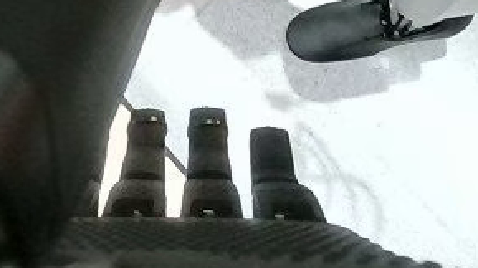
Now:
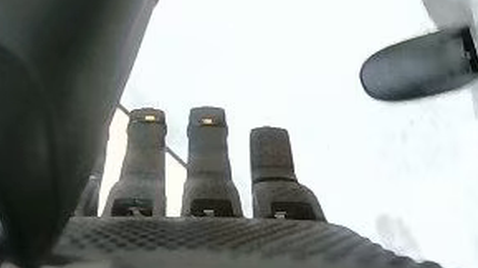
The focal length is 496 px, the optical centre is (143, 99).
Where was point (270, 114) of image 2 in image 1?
[198, 56]
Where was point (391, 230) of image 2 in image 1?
hidden
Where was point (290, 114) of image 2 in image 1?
[216, 59]
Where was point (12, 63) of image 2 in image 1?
on the gripper
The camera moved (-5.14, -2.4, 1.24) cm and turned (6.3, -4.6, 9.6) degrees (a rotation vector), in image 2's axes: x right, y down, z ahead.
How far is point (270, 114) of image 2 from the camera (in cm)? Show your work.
In image 1: (198, 56)
Lens distortion: small
Corrected for the turn = (198, 56) rotated by (-6.3, 4.6, -9.6) degrees = (235, 98)
Disparity in x = 235 - 270 = -35 px
Pixels from centre = 235 - 143 = 92 px
Depth = (focal length * move right - pixels from centre * move ahead) / disparity = (496 * (-5.14) - 92 * 1.24) / (-35) = (-2549.44 - 114.08) / (-35) = -2663.52 / (-35) = 76.1 cm
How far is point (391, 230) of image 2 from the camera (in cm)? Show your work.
In image 1: hidden, so can't triangulate
Depth ≈ 68.3 cm
